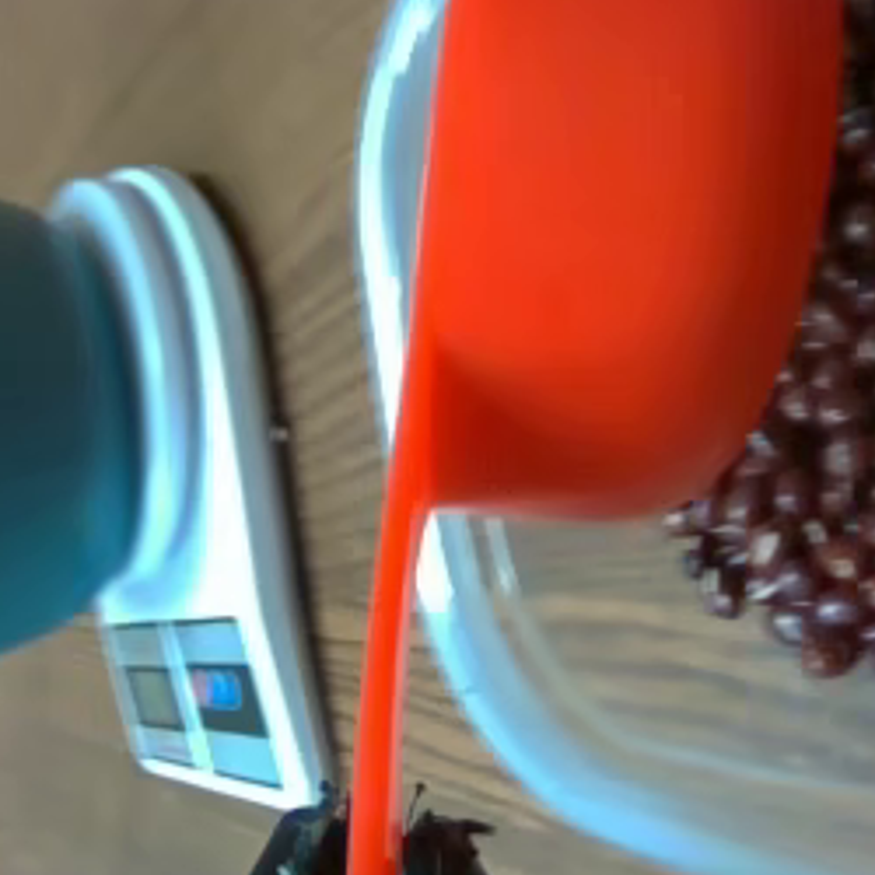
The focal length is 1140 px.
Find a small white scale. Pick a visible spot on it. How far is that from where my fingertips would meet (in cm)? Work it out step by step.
Where the fingertips would meet: pixel (398, 871), depth ≈ 9.5 cm
Small white scale: pixel (204, 628), depth ≈ 37.5 cm
Forward = object depth − fingertip depth = 37.5 − 9.5 = 28.0 cm
Right of the fingertips ≈ -6.4 cm
Down from the fingertips ≈ 2.3 cm
Total distance = √(forward² + right² + down²) = √(28.0² + (-6.4)² + 2.3²) = 28.8 cm
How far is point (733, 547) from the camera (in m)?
0.16
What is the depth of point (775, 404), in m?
0.15
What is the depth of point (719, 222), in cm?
9.4
